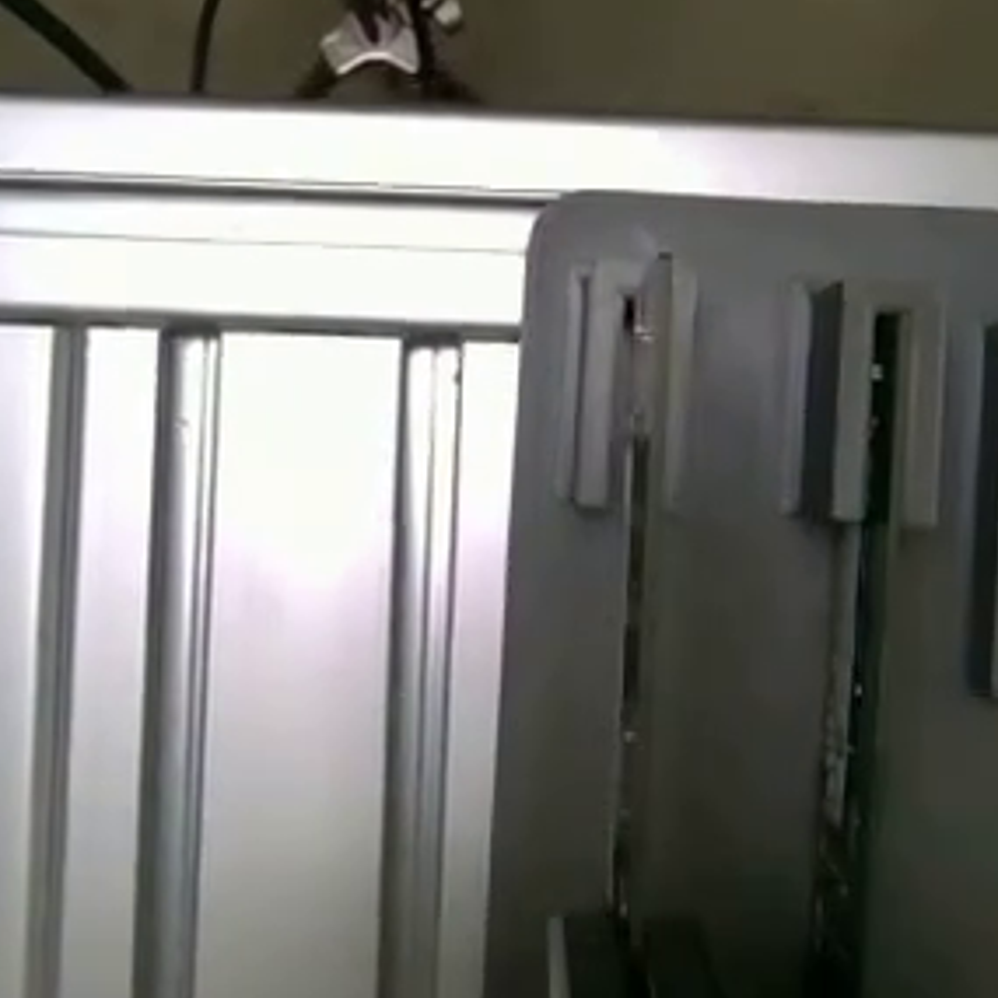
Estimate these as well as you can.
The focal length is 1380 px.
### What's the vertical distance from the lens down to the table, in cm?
22.8

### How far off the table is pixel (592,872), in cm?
1.6

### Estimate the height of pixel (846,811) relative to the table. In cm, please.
2.6

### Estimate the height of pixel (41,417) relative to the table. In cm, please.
0.0

